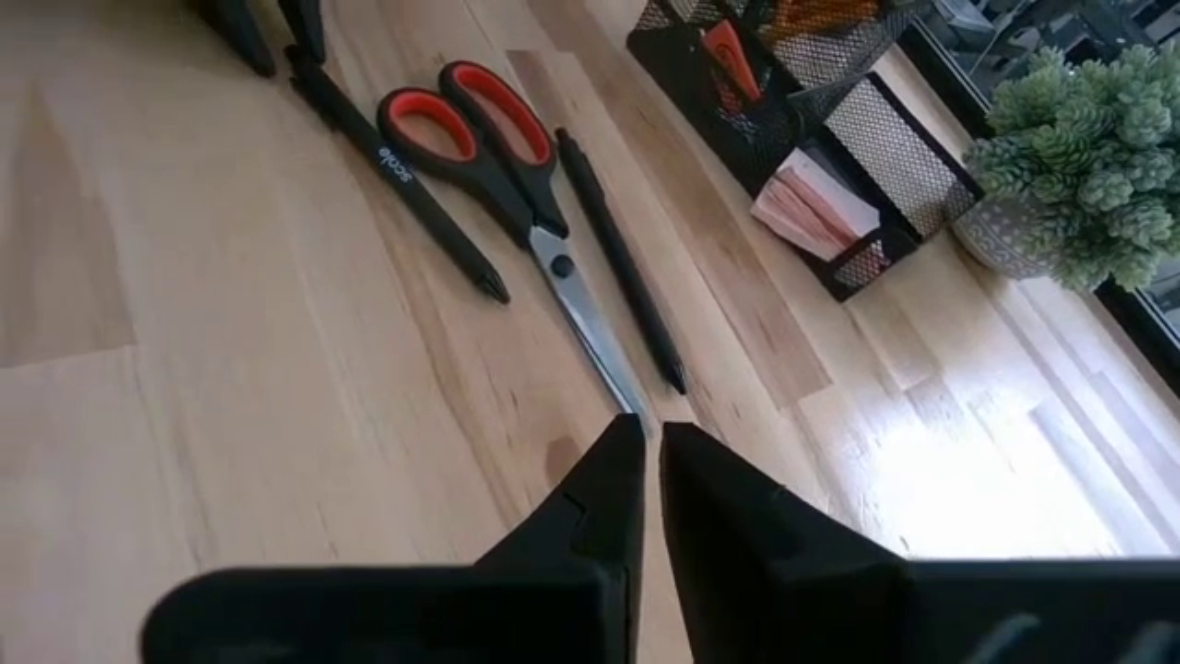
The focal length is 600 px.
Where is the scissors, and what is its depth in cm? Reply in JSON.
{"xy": [506, 176], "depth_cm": 26.9}
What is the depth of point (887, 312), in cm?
34.5
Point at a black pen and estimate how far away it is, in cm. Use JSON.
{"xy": [314, 83], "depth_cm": 24.7}
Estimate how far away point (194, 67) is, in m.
0.23
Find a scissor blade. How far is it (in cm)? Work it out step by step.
Location: (550, 251)
Edges: (537, 227), (639, 417)
Span in pixels = sqrt((639 - 537)^2 + (417 - 227)^2) = 216 px
Physical span: about 9.2 cm
Depth = focal length * physical span / span in pixels = 600 * 9.2 / 216 = 25.6 cm
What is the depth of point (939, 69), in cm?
51.3
